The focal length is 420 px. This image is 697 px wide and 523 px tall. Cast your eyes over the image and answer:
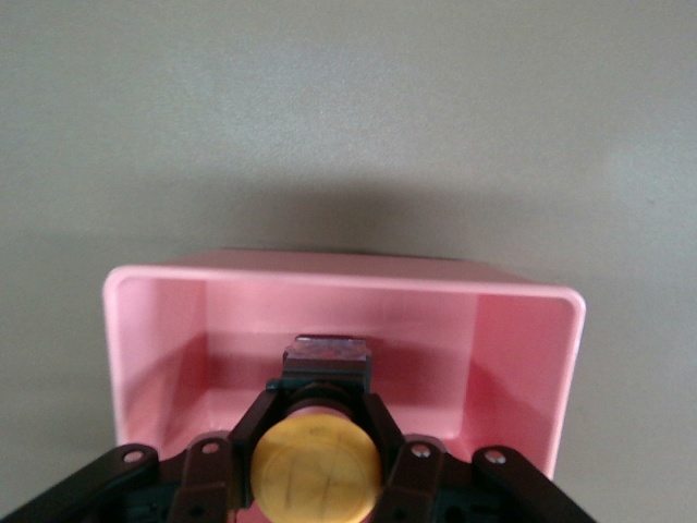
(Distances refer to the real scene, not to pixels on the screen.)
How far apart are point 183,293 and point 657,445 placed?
250 millimetres

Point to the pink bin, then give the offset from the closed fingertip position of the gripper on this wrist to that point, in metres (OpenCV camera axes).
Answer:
(339, 328), offset (0.005, -0.029, 0.035)

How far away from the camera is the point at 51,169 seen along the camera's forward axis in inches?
7.10

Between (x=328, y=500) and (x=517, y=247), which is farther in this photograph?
(x=517, y=247)

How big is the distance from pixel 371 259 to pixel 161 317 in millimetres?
83

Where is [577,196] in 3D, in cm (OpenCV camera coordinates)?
(10.4, -3.1, 19.2)

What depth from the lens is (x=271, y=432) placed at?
11.8 centimetres

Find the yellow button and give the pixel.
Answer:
(317, 470)

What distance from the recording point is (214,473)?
10.2cm

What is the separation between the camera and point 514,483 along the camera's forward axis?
0.322 ft

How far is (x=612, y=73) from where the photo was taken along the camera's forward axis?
0.181 m

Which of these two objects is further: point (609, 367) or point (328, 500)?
point (609, 367)

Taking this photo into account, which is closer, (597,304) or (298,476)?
(298,476)

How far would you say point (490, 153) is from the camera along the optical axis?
0.186m

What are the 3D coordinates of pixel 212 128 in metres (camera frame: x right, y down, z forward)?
(-0.059, -0.058, 0.180)

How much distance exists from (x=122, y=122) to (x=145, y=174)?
0.076 ft

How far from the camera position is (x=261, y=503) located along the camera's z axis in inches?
4.47

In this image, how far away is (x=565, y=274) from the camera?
19.9 cm

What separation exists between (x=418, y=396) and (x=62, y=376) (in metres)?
0.173
